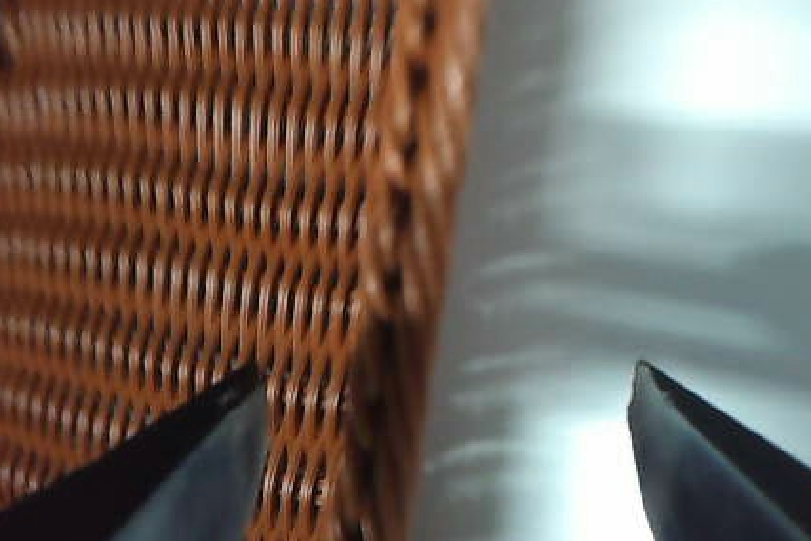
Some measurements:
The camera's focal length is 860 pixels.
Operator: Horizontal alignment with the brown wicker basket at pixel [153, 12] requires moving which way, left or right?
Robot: Left
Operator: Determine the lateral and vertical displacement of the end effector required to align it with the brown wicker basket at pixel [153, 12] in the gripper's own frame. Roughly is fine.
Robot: 8cm left / 4cm up
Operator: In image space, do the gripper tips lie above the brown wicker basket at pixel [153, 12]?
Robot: No
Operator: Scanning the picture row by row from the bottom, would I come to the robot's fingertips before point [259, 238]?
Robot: Yes
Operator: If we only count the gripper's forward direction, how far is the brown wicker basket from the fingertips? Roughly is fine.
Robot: 13cm
